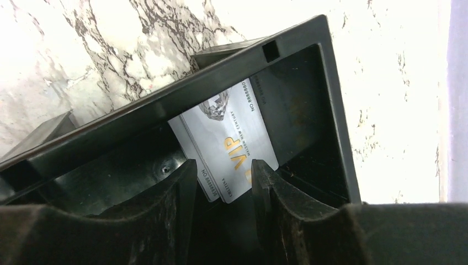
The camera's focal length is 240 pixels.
left or right from the gripper to the silvery-white credit card at 176,123 ... Left.
the VIP credit card at 224,125 along-axis offset from the gripper tips ... 3 cm.
